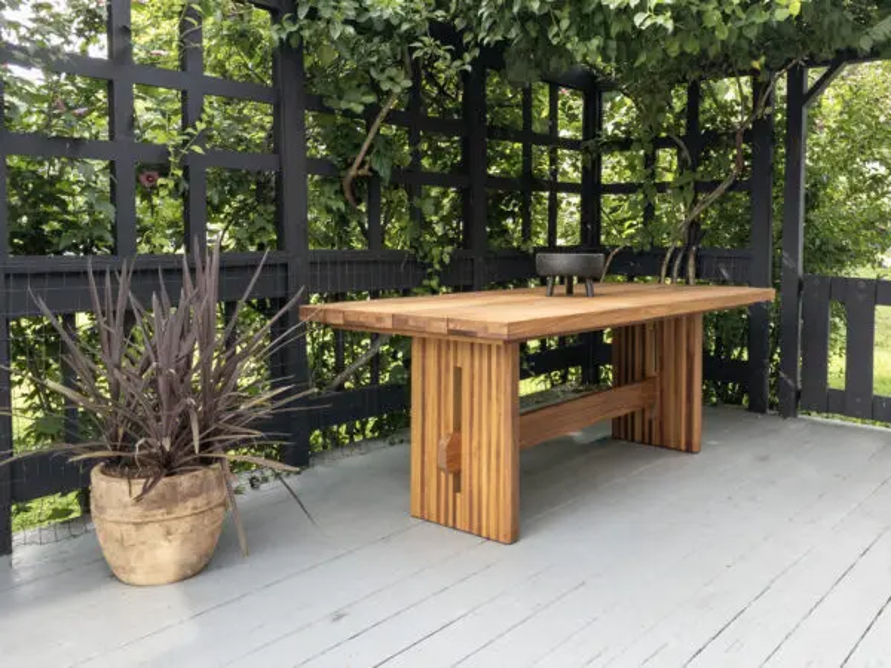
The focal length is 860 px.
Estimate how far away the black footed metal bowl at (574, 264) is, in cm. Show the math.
Edges: (534, 264), (604, 266)
Physical size ≈ 26.9 cm
Size in pixels = √((604 − 534)² + (266 − 264)²) = 70 px
Depth = focal length × physical size ÷ size in pixels = 860 × 26.9 ÷ 70 = 330.5 cm
